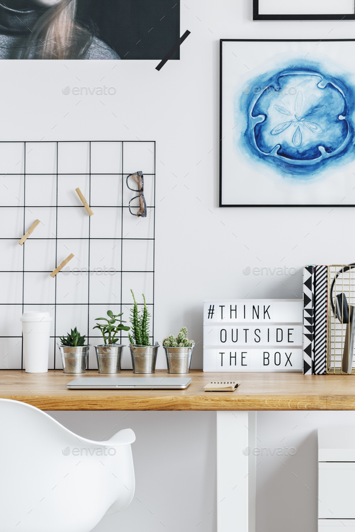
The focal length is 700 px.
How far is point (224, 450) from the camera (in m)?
1.712
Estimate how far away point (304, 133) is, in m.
2.147
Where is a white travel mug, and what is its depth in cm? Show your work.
Location: (36, 341)
Endpoints: (36, 312), (36, 373)
Apparent size = 373 - 312 = 61 px
Physical size ~ 17.7 cm
Distance = focal length * physical size / apparent size = 700 * 17.7 / 61 = 203.1 cm
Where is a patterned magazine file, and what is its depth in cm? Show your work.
Location: (308, 320)
Endpoints: (308, 266), (308, 374)
Apparent size = 374 - 266 = 108 px
Physical size ~ 31.2 cm
Distance = focal length * physical size / apparent size = 700 * 31.2 / 108 = 202.2 cm
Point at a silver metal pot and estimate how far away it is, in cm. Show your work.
Location: (74, 358)
Endpoints: (56, 344), (85, 368)
Apparent size = sqrt((85 - 56)**2 + (368 - 344)**2) = 38 px
Physical size ~ 10.7 cm
Distance = focal length * physical size / apparent size = 700 * 10.7 / 38 = 197.1 cm
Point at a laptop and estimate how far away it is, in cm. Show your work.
Location: (129, 383)
Endpoints: (67, 384), (191, 380)
Apparent size = sqrt((191 - 67)**2 + (384 - 380)**2) = 124 px
Physical size ~ 32.2 cm
Distance = focal length * physical size / apparent size = 700 * 32.2 / 124 = 181.8 cm
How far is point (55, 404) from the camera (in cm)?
171.4
